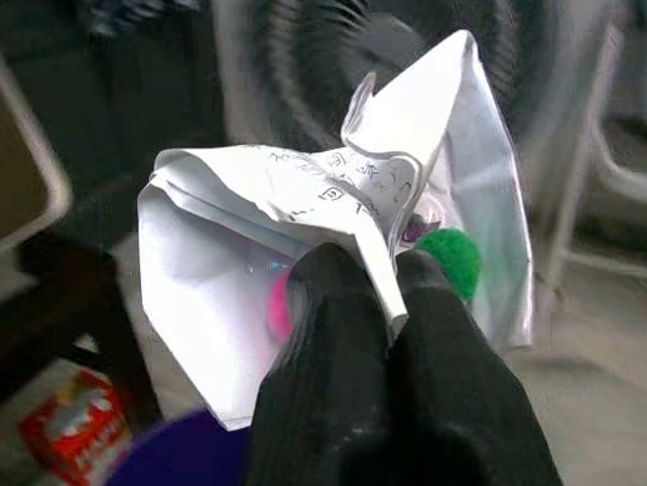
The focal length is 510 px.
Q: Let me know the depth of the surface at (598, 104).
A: 1025 mm.
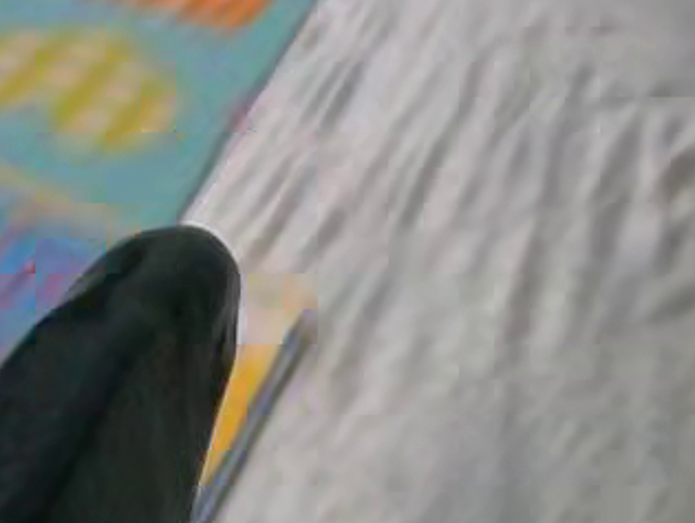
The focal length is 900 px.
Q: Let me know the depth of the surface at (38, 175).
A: 454 mm.
